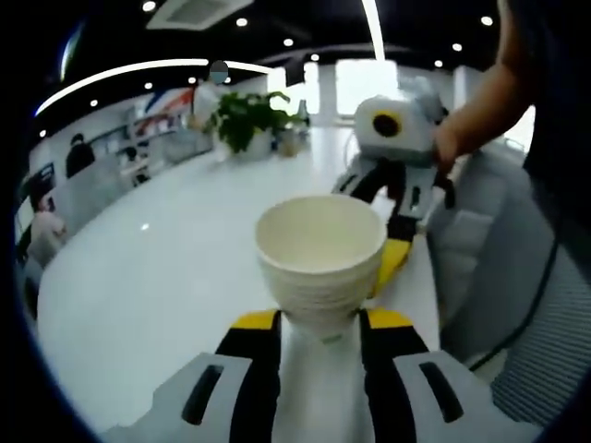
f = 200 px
Quick one: depth of the point at (317, 238)?
Answer:
The estimated depth of the point at (317, 238) from the camera is 5.2 in.
From where the camera sits, does the point at (305, 260) lie nearer than the point at (337, 60)? Answer yes or no.
Answer:
Yes.
The point at (306, 367) vs the point at (419, 188): is the first one nearer the camera? Answer yes or no.
Answer:
Yes.
Depth reading at the point at (165, 189)?
Answer:
From where the picture was taken, the point at (165, 189) is about 22.3 in away.
For this image, determine the depth of the point at (154, 245).
Answer:
In this image, the depth of the point at (154, 245) is roughly 11.1 in.
What's the straight distance from the point at (154, 245) over to the point at (165, 189)?
Answer:
As the crow flies, the point at (154, 245) to the point at (165, 189) is 16.4 in.
So how far is the point at (305, 260) from the point at (419, 188)?
Answer:
Going straight from the point at (305, 260) to the point at (419, 188) covers 4.9 in.
